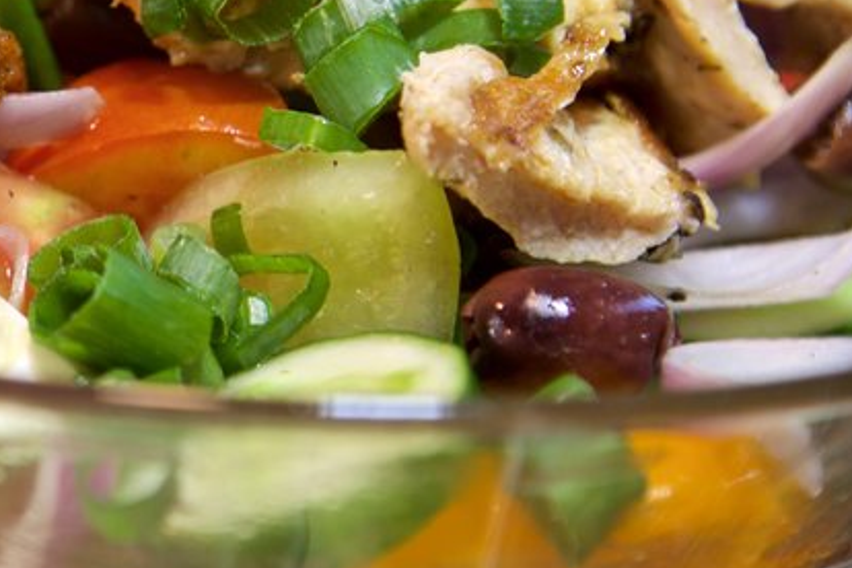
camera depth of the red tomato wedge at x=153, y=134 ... 29.4 centimeters
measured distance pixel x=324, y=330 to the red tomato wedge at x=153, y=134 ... 2.7 centimeters
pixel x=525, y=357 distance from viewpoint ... 27.7 centimeters
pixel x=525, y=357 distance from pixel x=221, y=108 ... 4.3 centimeters
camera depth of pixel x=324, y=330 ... 28.3 centimeters
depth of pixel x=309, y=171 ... 28.6 centimeters
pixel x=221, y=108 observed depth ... 29.7 centimeters
